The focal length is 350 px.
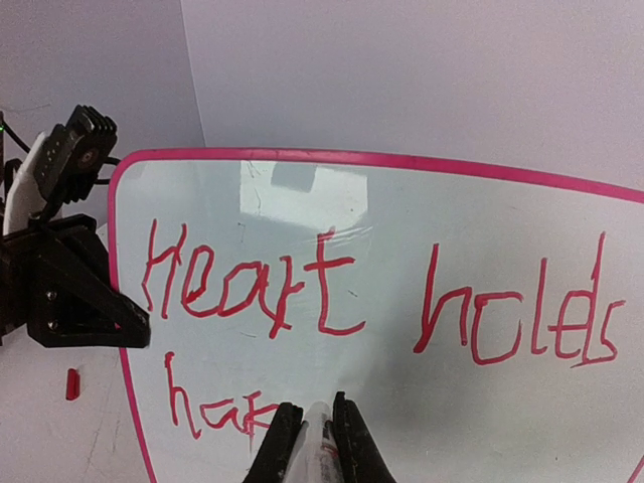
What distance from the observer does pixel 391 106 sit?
19.11 inches

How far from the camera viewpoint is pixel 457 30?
367 millimetres

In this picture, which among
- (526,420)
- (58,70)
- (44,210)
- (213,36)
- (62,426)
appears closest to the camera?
(526,420)

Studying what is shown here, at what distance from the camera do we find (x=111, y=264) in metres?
0.172

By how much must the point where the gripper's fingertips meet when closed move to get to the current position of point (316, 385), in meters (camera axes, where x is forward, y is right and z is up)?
(0.062, -0.001, -0.018)

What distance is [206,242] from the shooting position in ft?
0.515

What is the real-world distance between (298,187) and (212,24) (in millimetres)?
604

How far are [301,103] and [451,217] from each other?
1.640 feet

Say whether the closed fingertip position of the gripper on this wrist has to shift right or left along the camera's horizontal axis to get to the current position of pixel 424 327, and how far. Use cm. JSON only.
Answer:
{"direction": "right", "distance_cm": 4.5}

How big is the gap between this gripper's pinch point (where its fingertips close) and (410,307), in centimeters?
6.5

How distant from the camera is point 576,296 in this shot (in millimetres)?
123

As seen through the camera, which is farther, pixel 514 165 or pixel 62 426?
pixel 514 165

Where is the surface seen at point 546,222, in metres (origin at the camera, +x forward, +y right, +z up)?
(0.123, 0.097, 0.008)

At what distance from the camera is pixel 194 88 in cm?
68.5

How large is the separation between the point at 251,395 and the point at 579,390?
0.169m

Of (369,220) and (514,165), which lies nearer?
(369,220)

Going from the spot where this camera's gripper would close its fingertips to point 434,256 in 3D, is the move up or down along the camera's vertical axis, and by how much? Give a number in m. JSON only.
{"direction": "up", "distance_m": 0.045}

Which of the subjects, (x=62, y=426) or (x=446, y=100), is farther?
(x=446, y=100)

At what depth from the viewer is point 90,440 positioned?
0.271 m

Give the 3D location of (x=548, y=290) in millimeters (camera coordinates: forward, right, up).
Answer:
(126, 102, -21)

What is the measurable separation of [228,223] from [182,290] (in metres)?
0.044

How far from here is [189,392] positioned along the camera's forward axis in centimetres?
17.4

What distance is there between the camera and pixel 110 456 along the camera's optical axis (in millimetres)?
261

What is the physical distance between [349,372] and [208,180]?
10.9cm

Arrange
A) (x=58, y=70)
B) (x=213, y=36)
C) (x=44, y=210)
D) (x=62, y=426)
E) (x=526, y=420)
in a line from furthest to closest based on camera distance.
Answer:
(x=213, y=36) > (x=58, y=70) > (x=62, y=426) > (x=44, y=210) > (x=526, y=420)

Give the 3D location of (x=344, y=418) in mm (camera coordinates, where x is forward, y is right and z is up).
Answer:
(80, 8, -45)

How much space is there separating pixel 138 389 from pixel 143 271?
81 millimetres
